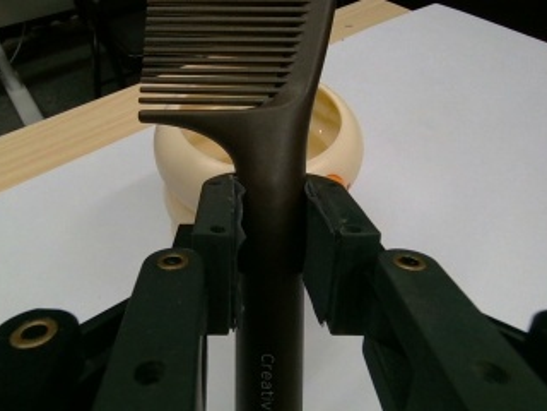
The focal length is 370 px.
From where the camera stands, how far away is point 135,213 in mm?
256

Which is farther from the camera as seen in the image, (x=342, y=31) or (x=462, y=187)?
(x=342, y=31)

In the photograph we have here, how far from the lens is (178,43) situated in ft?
0.350

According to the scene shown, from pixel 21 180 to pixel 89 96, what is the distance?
4.203 feet

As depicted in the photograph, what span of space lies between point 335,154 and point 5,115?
1552mm

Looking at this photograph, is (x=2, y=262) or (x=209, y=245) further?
(x=2, y=262)

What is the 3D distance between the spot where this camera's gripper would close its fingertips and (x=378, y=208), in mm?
176

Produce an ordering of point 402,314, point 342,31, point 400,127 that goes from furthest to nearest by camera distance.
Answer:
point 342,31 > point 400,127 > point 402,314

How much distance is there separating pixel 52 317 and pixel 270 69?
0.082 metres

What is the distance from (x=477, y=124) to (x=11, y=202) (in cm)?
39.1

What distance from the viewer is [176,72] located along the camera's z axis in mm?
106

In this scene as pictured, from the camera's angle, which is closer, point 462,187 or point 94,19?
point 462,187

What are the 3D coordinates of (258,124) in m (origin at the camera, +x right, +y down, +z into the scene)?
(-0.004, -0.022, 0.101)

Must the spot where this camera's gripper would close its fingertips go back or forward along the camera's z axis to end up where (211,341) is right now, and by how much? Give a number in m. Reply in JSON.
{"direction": "forward", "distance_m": 0.088}

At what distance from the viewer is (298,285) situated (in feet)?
0.338

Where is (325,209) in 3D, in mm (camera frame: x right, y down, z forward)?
(12, 1, 90)

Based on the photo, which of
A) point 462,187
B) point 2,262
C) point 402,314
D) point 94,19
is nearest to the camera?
point 402,314

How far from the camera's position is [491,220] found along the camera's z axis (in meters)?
0.272

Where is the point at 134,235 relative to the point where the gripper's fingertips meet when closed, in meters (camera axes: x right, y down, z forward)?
(-0.095, 0.018, 0.131)

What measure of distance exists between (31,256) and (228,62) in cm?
20.2

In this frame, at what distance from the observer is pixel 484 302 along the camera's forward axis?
0.230 meters

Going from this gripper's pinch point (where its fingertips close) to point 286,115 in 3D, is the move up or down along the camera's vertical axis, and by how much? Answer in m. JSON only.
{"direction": "up", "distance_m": 0.027}

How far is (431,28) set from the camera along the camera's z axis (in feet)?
1.523

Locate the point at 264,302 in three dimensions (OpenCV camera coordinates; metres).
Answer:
(-0.003, 0.026, 0.099)

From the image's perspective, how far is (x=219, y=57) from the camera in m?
0.106

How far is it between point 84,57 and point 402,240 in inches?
68.96

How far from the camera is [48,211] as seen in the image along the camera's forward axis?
251mm
